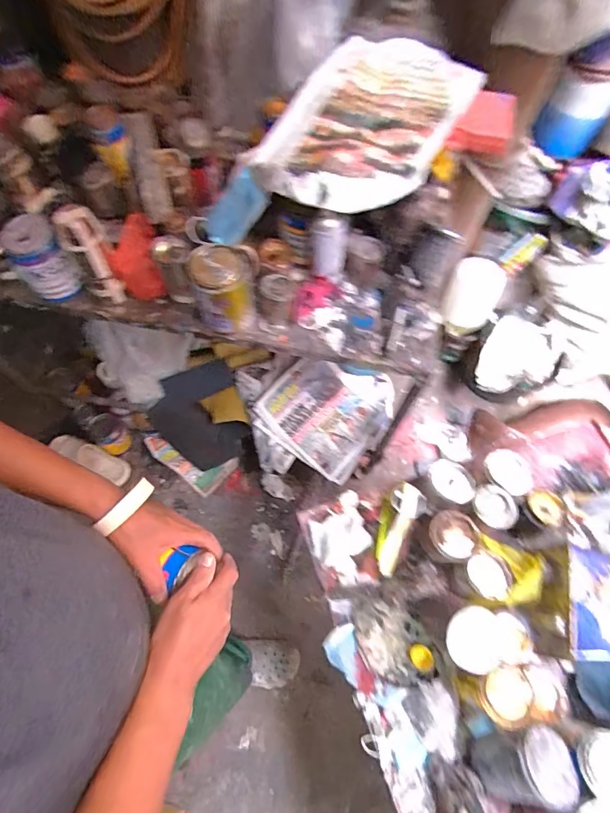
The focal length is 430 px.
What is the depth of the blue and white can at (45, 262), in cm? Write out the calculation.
Endpoints: (13, 218), (66, 301)
Real size ≈ 19.3 cm
Size in pixels = √((66 − 13)² + (301 − 218)²) = 98 px
Depth = focal length × real size ÷ size in pixels = 430 × 19.3 ÷ 98 = 84.7 cm
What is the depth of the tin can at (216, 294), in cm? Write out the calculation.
Endpoints: (211, 244), (234, 333)
Real size ≈ 17.4 cm
Size in pixels = √((234 − 211)² + (333 − 244)²) = 92 px
Depth = focal length × real size ÷ size in pixels = 430 × 17.4 ÷ 92 = 81.3 cm
